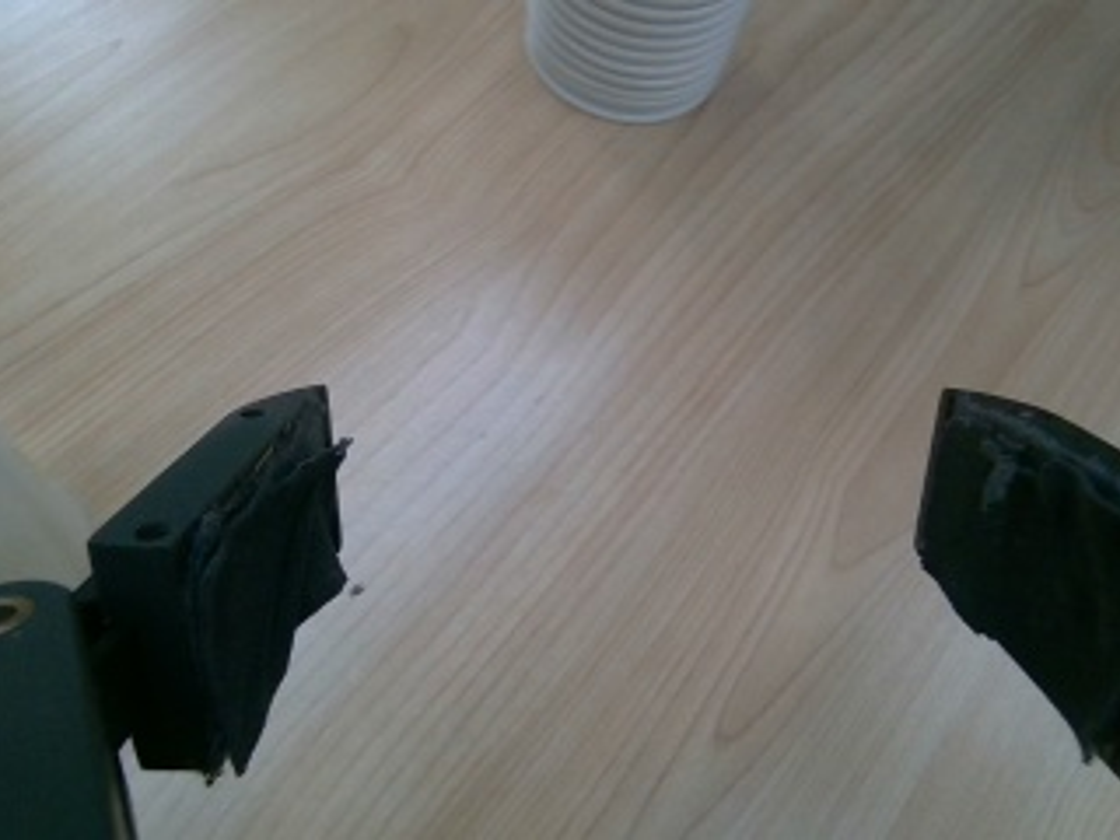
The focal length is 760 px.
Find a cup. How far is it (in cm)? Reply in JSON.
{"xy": [628, 57], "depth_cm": 23.9}
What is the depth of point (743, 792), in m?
0.189
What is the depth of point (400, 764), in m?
0.183
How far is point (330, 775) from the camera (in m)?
0.180
